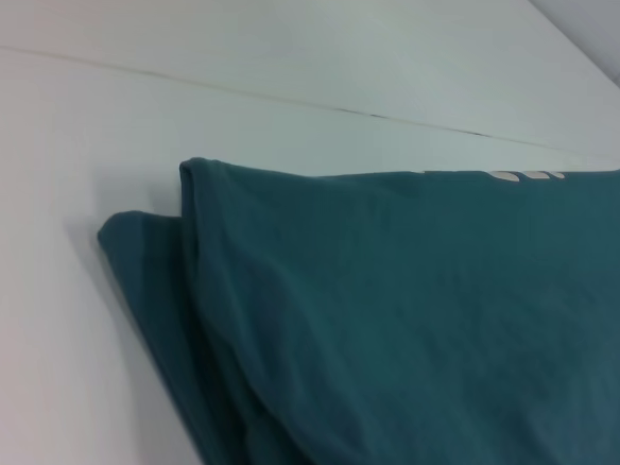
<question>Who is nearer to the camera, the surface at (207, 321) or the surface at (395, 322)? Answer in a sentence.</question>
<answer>That's the surface at (207, 321).</answer>
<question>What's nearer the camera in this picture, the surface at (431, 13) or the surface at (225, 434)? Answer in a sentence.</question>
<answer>The surface at (225, 434) is in front.</answer>
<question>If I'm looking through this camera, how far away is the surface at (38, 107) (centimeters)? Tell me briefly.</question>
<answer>30.5 centimetres from the camera.</answer>
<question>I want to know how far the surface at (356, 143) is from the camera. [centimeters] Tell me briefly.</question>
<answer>About 43.0 centimetres.</answer>
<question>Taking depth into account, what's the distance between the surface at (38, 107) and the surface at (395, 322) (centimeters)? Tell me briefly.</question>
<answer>Approximately 19.8 centimetres.</answer>
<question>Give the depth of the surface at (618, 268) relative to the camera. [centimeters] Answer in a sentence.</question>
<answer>The depth is 47.0 centimetres.</answer>
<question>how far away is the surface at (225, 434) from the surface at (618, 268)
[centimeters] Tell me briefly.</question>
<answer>Roughly 35.0 centimetres.</answer>
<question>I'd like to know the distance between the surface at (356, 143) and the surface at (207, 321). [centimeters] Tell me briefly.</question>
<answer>approx 21.3 centimetres</answer>
